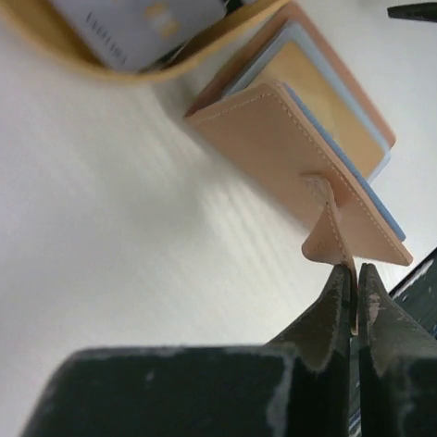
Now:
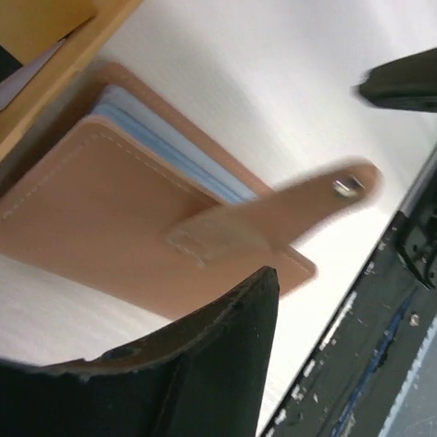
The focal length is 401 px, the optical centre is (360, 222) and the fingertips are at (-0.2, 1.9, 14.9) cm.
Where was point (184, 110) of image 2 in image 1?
[337, 49]
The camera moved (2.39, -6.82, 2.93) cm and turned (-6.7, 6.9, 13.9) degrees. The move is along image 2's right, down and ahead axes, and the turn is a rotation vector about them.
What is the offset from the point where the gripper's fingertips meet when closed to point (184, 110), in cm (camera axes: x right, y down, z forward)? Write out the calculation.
In image 1: (337, 49)
Lens distortion: small
Without the rotation = (337, 49) rotated by (6.7, -6.9, -13.9) degrees = (235, 4)
Disparity in y = 4 - 110 = -106 px
Pixels from centre = 4 - 222 = -218 px
Depth = (focal length · move down - pixels from centre · move ahead) / disparity = (401 · (-6.82) - (-218) · 2.93) / (-106) = (-2734.82 - (-638.74)) / (-106) = -2096.08 / (-106) = 19.8 cm
Right of the camera = (x - centre x) · depth / focal length = (184 - 360) · 19.8 / 401 = -8.7 cm
Down from the camera = (y - centre y) · depth / focal length = (110 - 222) · 19.8 / 401 = -5.5 cm
Offset = (right, down, depth) - fingertips = (-8.7, -5.5, 19.8) - (-0.2, 1.9, 14.9) = (-8.5, -7.4, 4.9) cm
Between the fingers? no
